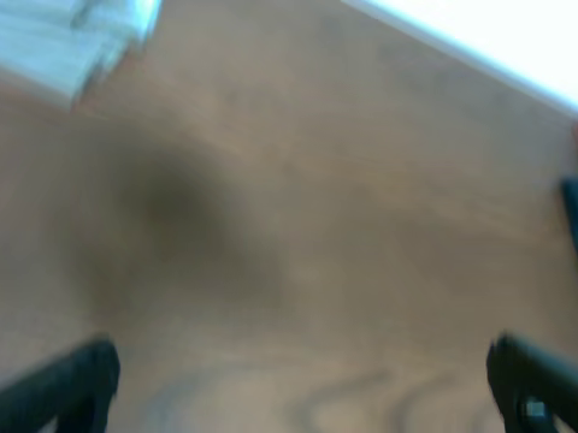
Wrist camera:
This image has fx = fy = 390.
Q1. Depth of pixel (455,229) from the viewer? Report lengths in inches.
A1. 18.7 inches

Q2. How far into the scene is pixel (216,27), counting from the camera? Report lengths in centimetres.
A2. 43.8 centimetres

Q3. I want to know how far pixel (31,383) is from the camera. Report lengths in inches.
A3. 2.8 inches

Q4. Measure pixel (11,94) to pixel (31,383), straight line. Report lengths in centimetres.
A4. 32.7 centimetres

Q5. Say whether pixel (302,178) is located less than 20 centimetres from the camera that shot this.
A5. Nope

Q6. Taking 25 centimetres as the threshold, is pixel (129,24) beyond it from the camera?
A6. Yep

